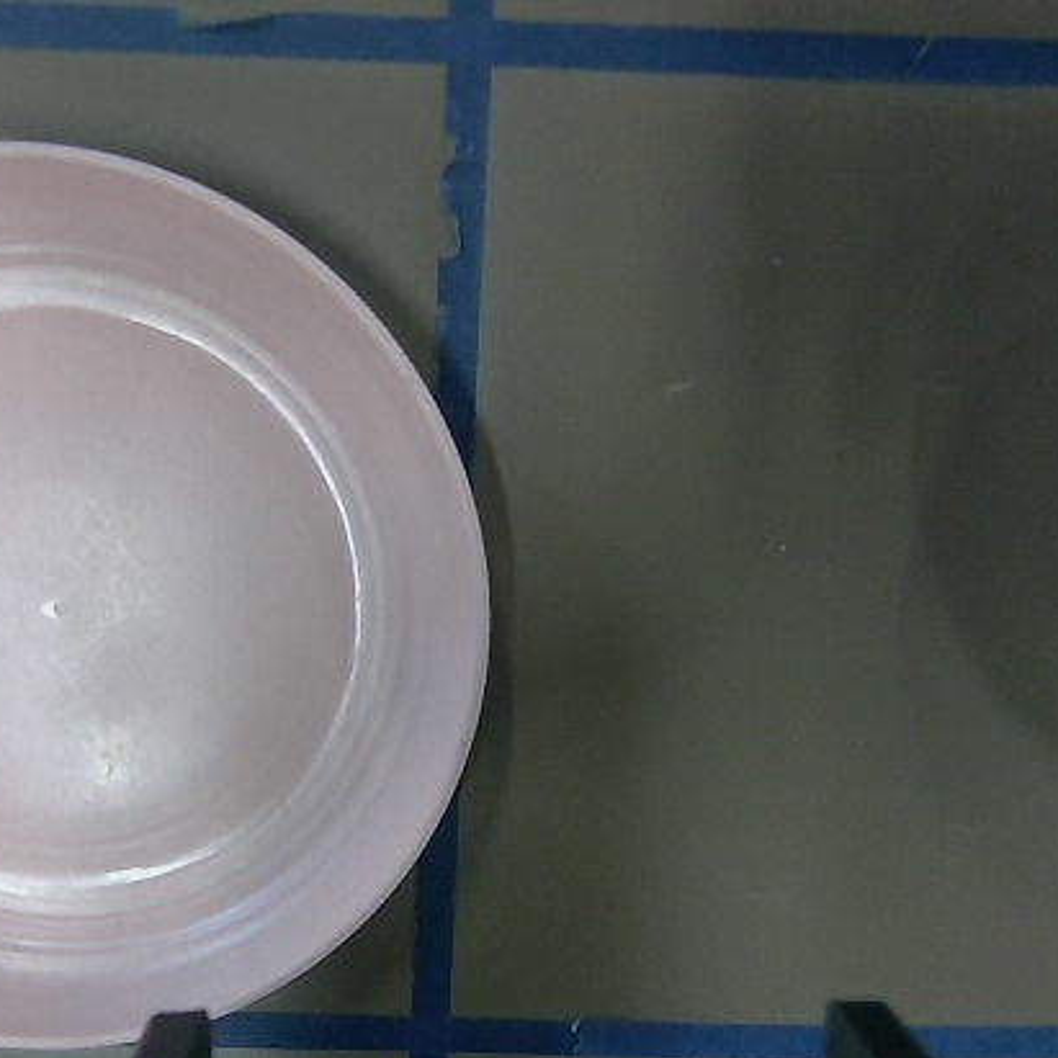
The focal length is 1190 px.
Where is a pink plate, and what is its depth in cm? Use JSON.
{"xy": [39, 603], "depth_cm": 28.6}
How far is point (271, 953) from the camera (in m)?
0.289
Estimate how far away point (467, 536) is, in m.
0.269
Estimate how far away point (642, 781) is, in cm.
29.8
